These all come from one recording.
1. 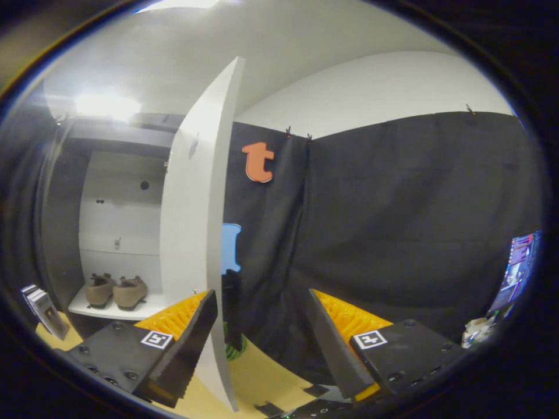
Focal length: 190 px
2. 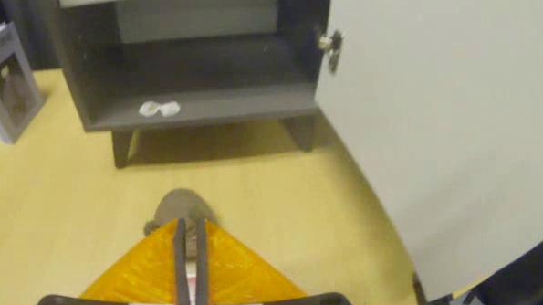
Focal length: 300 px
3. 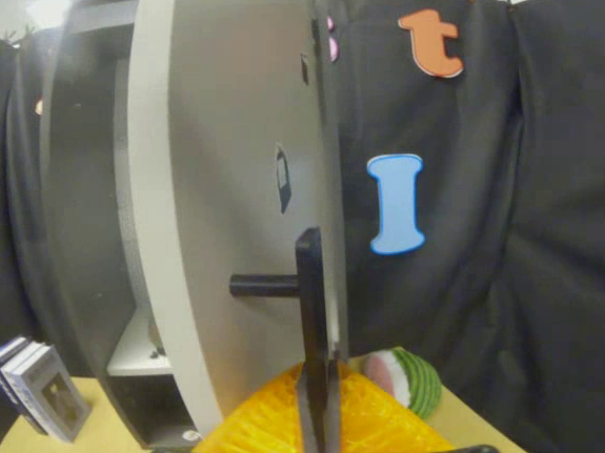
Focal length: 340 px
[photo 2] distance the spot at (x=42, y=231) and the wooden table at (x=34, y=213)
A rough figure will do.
4 centimetres

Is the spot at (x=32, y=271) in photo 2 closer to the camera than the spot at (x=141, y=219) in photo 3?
no

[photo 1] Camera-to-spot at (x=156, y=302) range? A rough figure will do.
49 centimetres

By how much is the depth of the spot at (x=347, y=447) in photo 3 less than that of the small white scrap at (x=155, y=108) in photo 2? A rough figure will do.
28 centimetres

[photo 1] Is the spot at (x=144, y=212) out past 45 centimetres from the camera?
yes

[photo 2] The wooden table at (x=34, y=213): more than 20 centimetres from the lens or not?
yes

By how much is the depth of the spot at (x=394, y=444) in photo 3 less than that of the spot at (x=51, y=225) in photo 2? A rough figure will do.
22 centimetres

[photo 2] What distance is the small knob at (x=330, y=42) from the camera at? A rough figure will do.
33 centimetres

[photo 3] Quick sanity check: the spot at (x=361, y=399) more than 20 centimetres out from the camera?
no

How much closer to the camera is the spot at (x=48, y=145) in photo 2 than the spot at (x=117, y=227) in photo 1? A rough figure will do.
14 centimetres

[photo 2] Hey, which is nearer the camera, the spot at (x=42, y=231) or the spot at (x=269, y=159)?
the spot at (x=42, y=231)

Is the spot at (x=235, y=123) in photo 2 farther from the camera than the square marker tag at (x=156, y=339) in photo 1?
yes

